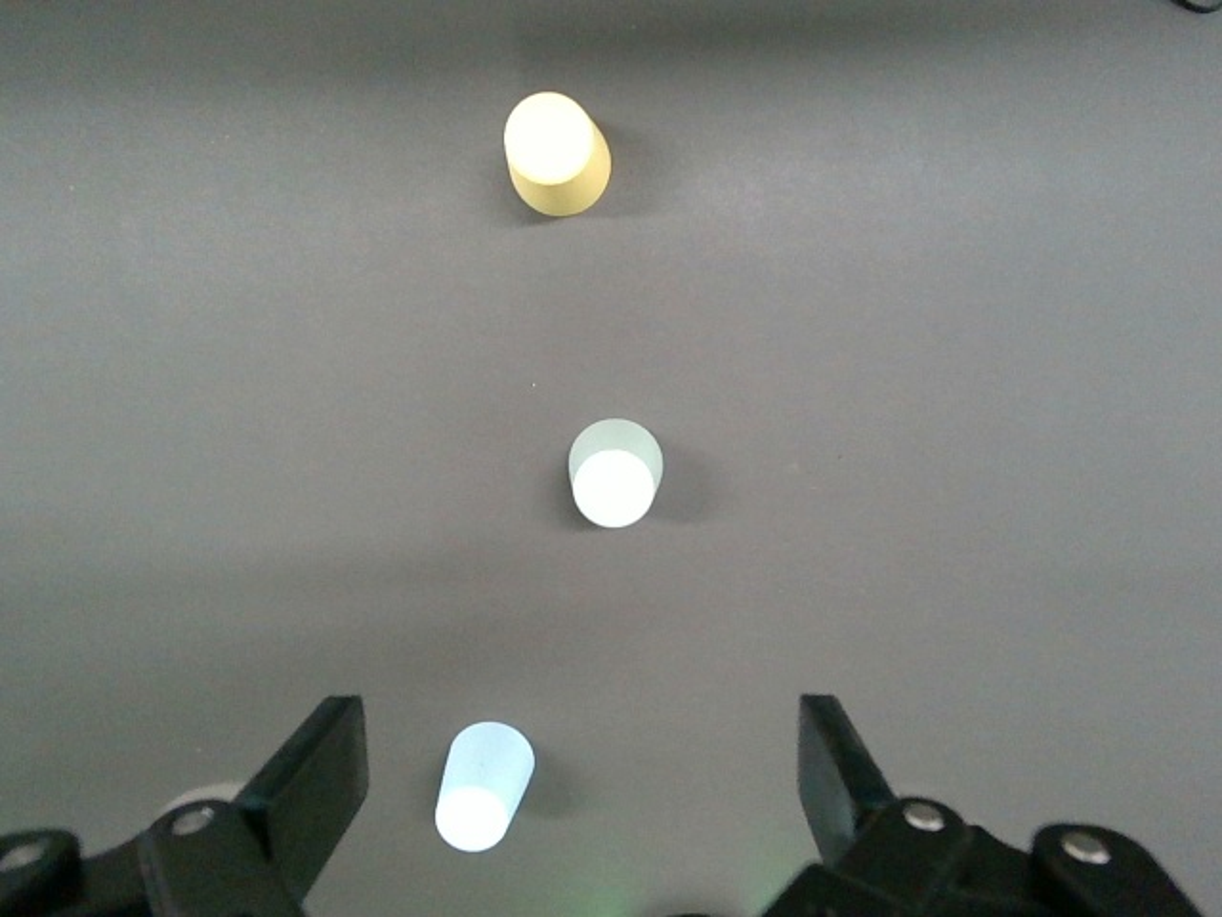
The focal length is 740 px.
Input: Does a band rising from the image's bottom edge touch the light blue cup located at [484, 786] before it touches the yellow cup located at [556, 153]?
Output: yes
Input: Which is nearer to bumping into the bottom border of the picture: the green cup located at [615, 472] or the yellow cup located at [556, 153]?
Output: the green cup
